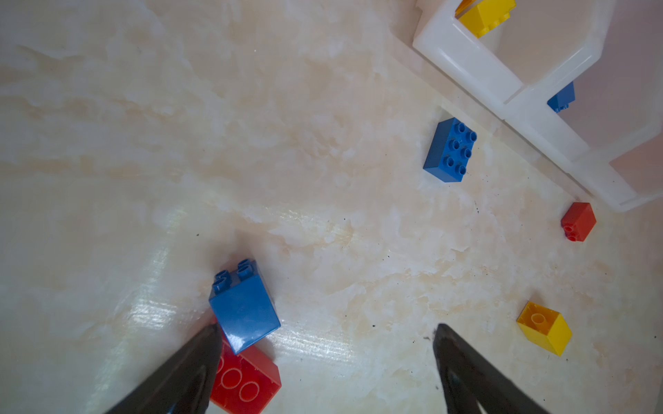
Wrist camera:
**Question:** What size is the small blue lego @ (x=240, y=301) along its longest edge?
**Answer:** 0.048 m

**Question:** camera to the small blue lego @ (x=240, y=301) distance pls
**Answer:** 0.145 m

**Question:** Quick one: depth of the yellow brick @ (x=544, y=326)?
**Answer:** 0.266 m

